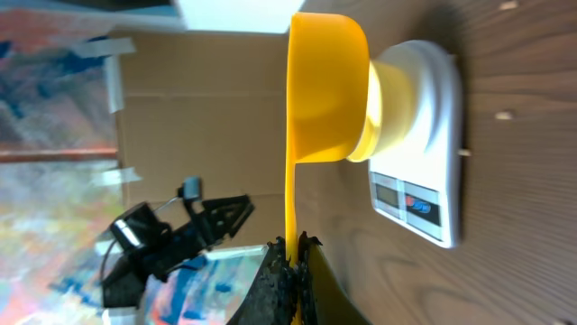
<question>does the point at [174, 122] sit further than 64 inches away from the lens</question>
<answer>nope</answer>
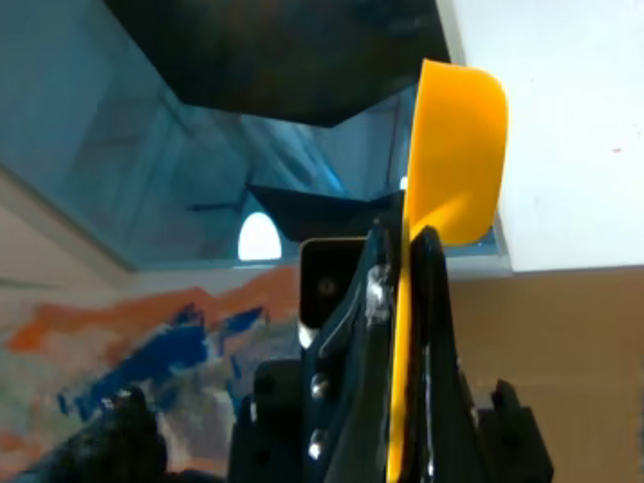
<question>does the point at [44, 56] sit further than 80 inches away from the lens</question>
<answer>nope</answer>
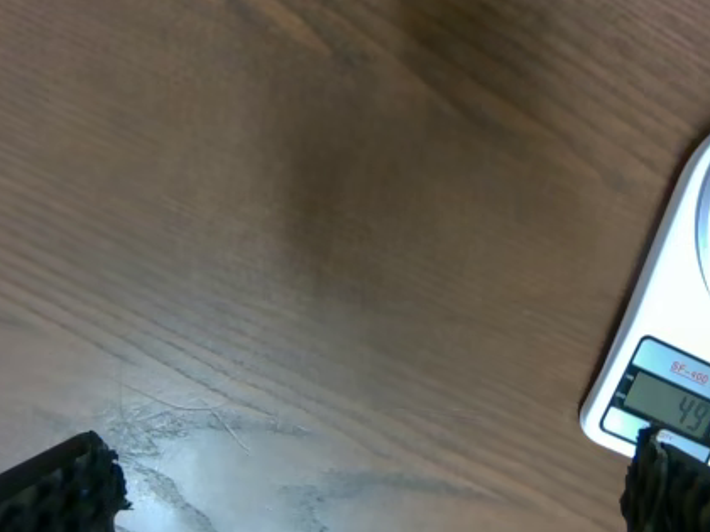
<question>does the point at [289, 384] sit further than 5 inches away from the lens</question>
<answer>yep</answer>
